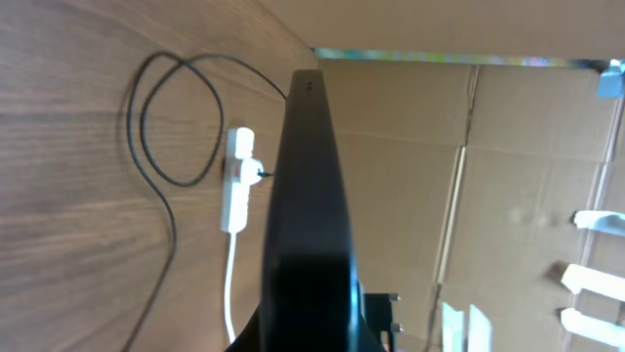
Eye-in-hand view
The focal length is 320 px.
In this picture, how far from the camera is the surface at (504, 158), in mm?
826 mm.
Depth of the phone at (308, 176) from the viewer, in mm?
73 mm.
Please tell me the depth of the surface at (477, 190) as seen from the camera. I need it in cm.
85.1 cm.
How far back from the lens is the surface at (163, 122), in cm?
46.4 cm.
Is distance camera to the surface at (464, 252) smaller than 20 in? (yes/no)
No.
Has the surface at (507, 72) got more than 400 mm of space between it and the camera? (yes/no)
Yes.
